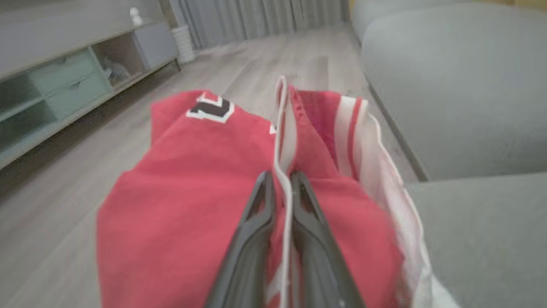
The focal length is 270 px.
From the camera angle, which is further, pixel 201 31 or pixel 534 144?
pixel 201 31

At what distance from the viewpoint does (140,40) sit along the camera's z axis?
2133 mm

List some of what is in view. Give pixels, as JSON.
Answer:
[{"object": "garment", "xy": [189, 211]}]

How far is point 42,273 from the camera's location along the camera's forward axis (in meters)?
0.802

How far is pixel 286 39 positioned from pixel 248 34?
2.113ft

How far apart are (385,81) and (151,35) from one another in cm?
208.4

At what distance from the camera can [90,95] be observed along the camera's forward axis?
168.3 cm

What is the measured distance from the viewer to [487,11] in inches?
34.21

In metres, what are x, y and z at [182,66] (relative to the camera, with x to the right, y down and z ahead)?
(-0.973, -0.936, 2.885)

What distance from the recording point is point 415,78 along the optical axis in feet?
2.236

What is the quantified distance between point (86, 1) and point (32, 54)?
2.257 feet

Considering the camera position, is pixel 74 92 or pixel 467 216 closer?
pixel 467 216

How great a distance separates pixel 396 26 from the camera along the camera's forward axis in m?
1.001

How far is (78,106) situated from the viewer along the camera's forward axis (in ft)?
5.263

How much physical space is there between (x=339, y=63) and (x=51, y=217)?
1.826 meters

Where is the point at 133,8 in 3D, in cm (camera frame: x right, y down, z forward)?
(-123.6, -128.3, 235.5)

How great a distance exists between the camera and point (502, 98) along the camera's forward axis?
1.451 feet

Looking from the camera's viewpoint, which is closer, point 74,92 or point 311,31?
point 74,92
